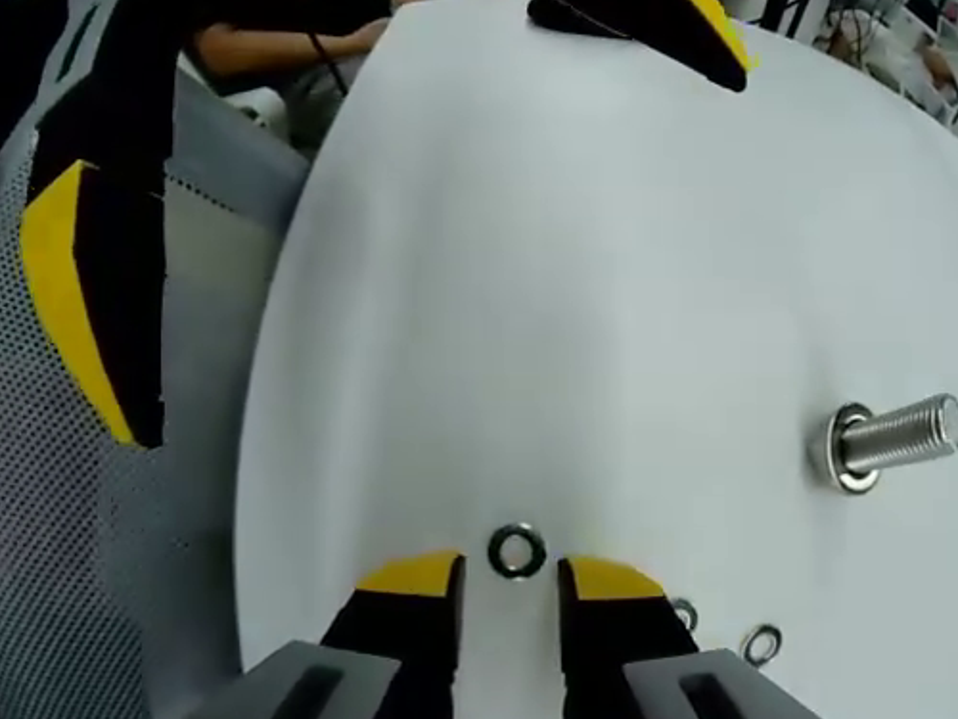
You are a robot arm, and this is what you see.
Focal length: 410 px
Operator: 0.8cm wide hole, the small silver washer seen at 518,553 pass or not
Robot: no
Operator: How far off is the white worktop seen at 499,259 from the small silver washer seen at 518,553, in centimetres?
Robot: ~10.9cm
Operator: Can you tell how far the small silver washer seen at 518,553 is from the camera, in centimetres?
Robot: ~12.6cm
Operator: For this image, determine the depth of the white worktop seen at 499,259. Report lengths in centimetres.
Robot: ~15.6cm
